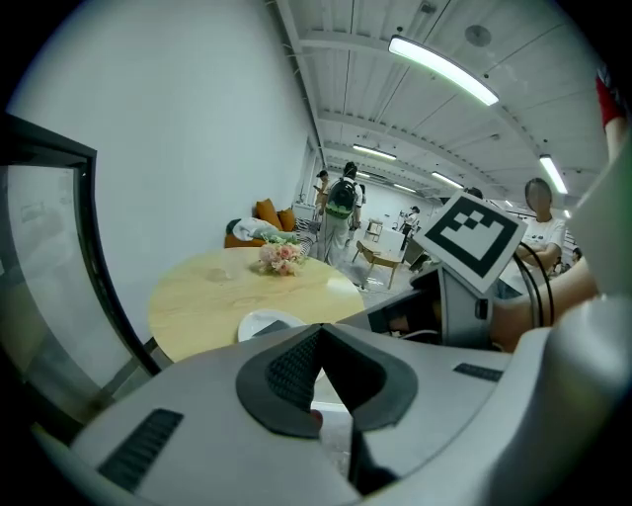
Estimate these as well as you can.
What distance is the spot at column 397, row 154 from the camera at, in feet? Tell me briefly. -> Close to 11.5 ft.
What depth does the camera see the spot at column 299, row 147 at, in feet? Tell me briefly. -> Around 8.5 ft.
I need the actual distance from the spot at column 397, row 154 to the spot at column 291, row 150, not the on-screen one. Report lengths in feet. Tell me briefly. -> 10.2 ft or so.
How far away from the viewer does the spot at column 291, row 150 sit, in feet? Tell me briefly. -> Looks like 7.4 ft.
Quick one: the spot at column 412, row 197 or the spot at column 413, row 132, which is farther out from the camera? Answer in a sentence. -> It's the spot at column 412, row 197.
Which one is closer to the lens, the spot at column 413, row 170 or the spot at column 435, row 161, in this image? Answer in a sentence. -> The spot at column 435, row 161 is nearer.
